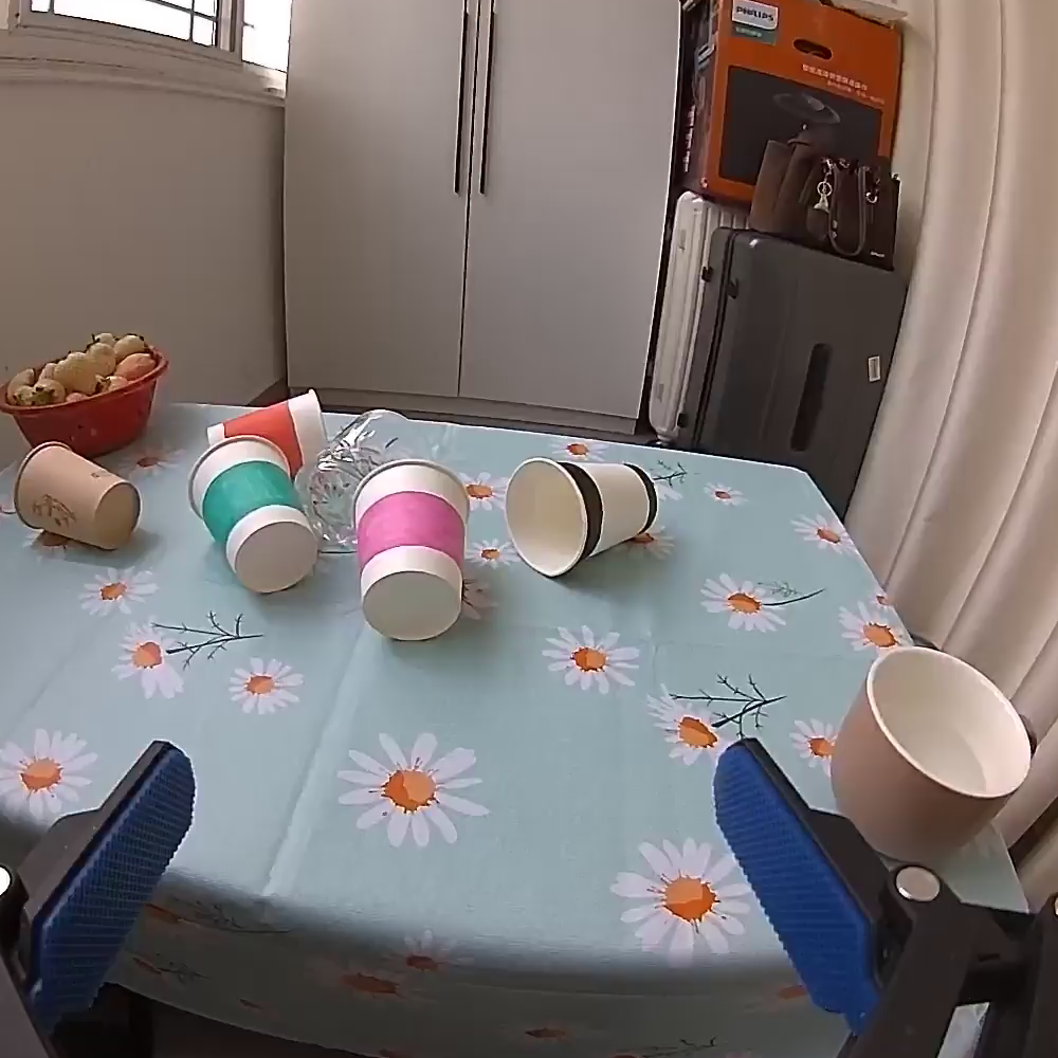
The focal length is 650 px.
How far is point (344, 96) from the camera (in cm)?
132.1
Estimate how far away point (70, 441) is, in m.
0.525
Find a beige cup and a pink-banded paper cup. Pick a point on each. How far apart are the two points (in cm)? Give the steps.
Beige cup: pixel (66, 495), depth ≈ 40.3 cm
Pink-banded paper cup: pixel (413, 505), depth ≈ 37.2 cm
Difference across the image ≈ 25.2 cm
Depth difference = 40.3 - 37.2 = 3.1 cm
Distance = √(difference across the image² + depth difference²) = √(25.2² + 3.1²) = 25.4 cm
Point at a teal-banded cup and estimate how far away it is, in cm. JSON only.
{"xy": [242, 495], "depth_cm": 38.2}
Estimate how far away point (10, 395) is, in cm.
51.2
